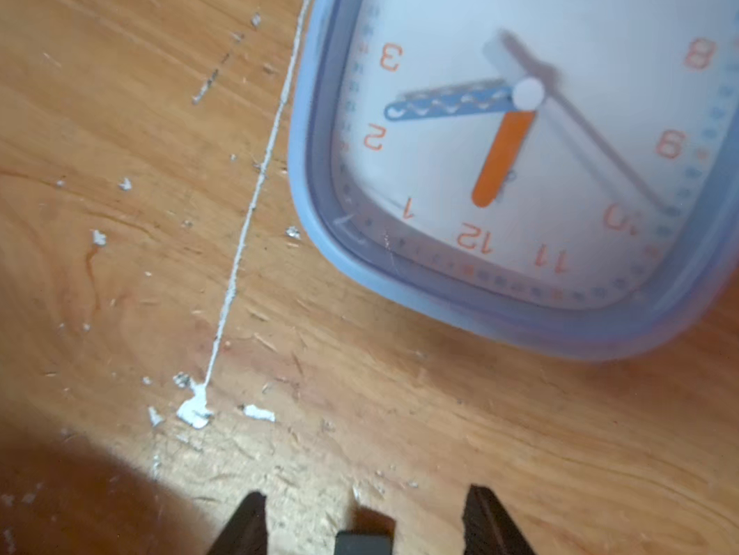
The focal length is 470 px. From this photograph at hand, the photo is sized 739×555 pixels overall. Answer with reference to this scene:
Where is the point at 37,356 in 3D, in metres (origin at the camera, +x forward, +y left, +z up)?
(0.157, 0.110, -0.024)

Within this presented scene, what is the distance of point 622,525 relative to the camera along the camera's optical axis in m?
0.14

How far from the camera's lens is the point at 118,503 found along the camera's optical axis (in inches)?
6.23

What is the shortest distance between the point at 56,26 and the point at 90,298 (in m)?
0.08

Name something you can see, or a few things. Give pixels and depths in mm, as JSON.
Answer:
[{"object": "blue square clock", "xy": [563, 86], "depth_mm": 95}]

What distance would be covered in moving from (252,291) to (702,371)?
0.426ft

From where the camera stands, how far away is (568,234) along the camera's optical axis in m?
0.10

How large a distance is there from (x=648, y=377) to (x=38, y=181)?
194 mm

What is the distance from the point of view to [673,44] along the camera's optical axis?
0.09 meters

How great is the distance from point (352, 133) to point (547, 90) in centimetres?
4.2

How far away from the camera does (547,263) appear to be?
10.1 cm

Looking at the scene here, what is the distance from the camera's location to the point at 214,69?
0.456 ft

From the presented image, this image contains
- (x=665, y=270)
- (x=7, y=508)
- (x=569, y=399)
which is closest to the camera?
(x=665, y=270)

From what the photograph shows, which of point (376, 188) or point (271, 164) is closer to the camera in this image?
point (376, 188)

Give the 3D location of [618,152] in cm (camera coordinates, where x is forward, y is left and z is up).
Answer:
(9.5, -5.1, 2.4)

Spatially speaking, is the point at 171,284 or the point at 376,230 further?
the point at 171,284

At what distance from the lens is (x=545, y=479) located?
5.45 inches

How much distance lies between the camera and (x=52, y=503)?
0.531ft
